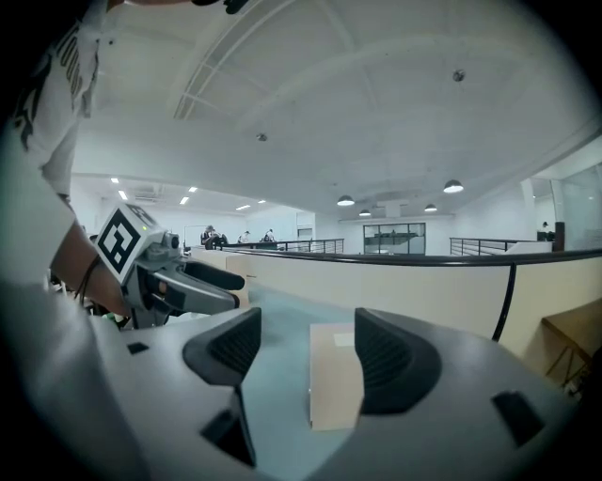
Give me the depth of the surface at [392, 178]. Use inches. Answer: 181.6 inches
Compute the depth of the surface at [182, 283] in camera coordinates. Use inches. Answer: 4.5 inches
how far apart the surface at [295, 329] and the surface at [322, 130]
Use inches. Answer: 142.2 inches
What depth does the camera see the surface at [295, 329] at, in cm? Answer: 50.9 centimeters
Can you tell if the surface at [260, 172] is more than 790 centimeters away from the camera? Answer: nope
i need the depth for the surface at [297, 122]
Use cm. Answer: 253.1 centimeters
